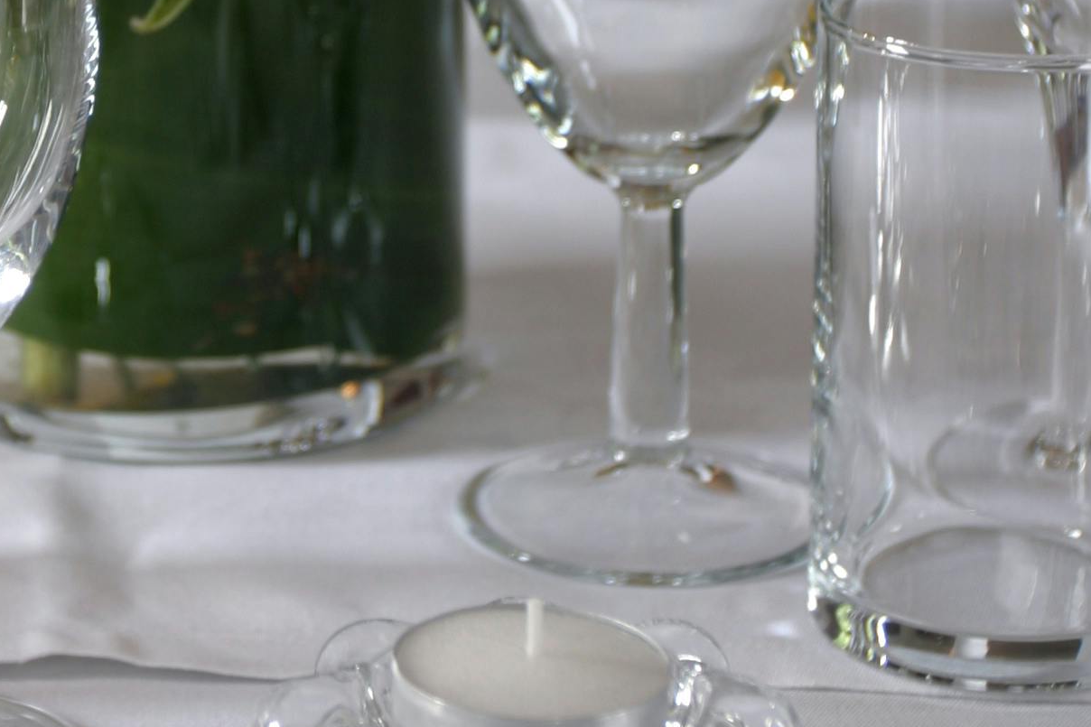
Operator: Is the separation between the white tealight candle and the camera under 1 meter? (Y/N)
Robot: Y
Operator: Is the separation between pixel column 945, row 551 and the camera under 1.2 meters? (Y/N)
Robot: Y
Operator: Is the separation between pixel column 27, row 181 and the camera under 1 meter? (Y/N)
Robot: Y
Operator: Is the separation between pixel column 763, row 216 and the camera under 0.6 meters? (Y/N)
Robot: N
